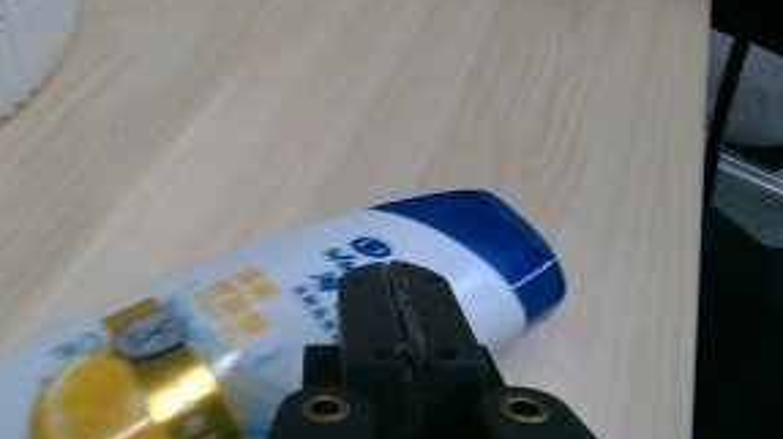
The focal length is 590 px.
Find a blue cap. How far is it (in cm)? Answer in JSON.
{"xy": [470, 214], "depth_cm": 16.5}
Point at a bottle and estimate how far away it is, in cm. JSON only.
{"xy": [129, 402], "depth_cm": 11.9}
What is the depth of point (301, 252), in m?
0.151
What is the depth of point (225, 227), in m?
0.189
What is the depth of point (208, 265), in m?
0.153
